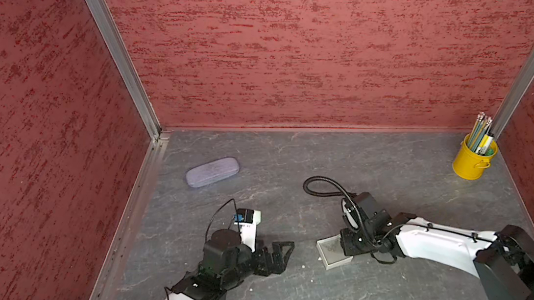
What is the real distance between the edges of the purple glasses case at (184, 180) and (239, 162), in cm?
17.1
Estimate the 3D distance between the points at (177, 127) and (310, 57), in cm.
56.0
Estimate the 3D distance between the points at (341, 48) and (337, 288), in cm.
65.5
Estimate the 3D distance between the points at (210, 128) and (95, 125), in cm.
38.3
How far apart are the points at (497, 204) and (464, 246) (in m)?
0.609
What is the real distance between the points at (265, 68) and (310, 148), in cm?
29.8
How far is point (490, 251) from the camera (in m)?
0.496
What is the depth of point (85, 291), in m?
0.901
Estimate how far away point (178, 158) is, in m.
1.162
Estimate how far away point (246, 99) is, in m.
1.165
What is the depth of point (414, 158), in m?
1.164
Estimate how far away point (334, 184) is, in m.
0.739
